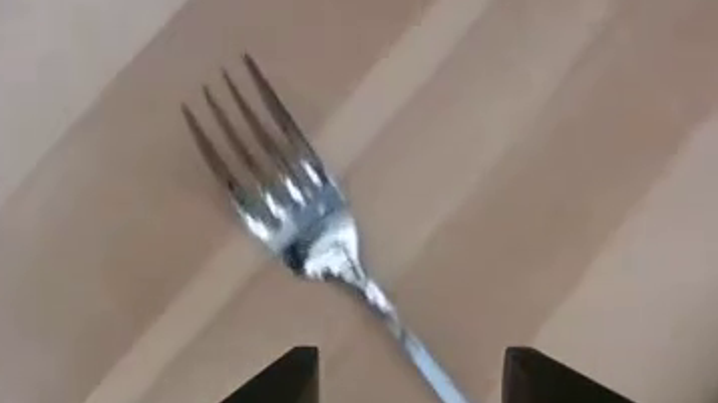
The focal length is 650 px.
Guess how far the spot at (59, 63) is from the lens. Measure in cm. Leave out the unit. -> 17
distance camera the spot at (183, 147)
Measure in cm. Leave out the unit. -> 18
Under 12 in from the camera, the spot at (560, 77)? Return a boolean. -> True
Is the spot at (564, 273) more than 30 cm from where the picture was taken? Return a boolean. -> False
